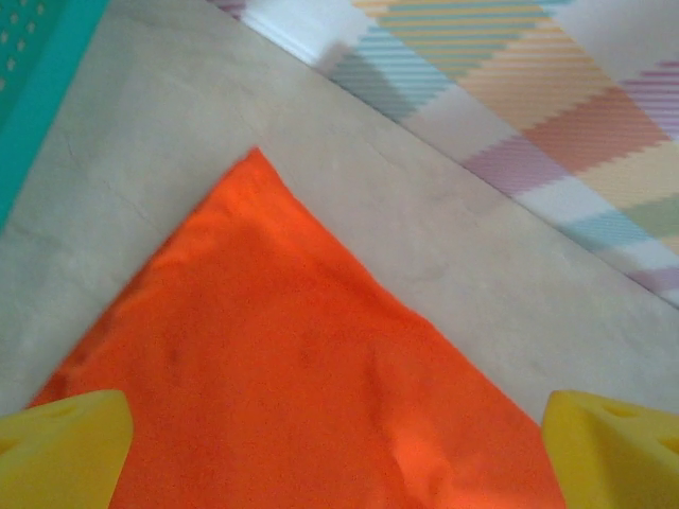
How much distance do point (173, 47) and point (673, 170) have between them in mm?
458

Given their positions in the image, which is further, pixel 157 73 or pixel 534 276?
pixel 534 276

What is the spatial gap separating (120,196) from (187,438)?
163 mm

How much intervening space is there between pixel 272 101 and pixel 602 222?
413 mm

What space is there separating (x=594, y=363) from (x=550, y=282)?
0.417ft

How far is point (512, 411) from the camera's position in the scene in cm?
37.3

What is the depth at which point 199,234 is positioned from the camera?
278 mm

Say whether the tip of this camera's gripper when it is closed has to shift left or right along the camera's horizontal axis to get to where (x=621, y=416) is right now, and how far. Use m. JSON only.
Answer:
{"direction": "right", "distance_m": 0.052}

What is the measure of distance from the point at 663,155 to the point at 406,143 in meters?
0.233

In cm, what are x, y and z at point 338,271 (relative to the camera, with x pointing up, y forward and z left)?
(-1.2, 32.1, -0.4)

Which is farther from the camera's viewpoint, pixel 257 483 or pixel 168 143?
pixel 168 143

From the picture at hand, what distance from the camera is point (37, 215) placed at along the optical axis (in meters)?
0.252

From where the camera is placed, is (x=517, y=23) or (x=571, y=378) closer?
(x=517, y=23)

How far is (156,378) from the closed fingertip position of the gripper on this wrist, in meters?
0.201

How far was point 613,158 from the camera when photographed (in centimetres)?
39.5

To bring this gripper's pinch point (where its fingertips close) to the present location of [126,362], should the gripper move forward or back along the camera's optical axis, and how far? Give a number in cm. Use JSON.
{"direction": "forward", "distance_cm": 15.5}

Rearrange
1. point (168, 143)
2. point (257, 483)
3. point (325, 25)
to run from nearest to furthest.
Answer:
1. point (257, 483)
2. point (168, 143)
3. point (325, 25)

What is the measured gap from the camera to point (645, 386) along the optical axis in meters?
0.584

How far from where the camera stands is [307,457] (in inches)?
11.49

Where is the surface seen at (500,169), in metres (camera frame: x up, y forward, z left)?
(0.094, 0.451, -0.181)

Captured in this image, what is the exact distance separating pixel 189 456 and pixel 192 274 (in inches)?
4.48

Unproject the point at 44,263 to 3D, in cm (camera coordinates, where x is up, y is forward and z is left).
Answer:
(-0.5, 24.9, 17.5)

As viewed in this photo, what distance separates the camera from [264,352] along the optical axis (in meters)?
0.293

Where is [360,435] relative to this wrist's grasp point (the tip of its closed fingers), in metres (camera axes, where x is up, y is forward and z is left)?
(-0.100, 0.220, -0.019)

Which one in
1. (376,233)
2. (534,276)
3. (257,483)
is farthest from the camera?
(534,276)

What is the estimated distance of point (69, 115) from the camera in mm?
269

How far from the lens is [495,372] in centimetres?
43.4
